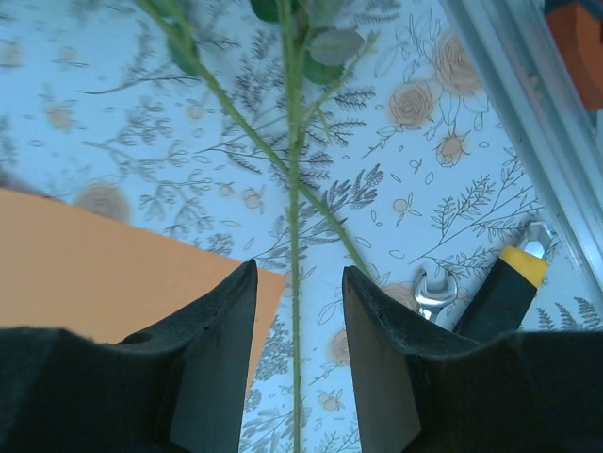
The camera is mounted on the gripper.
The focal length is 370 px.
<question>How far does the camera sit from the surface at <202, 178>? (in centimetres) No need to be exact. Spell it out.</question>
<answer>Twenty-five centimetres</answer>
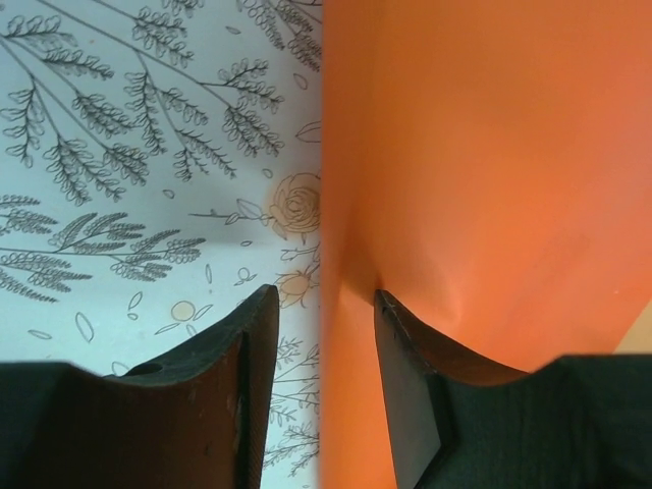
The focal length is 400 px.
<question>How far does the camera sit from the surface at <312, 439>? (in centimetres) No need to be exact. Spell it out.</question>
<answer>Twenty-two centimetres</answer>
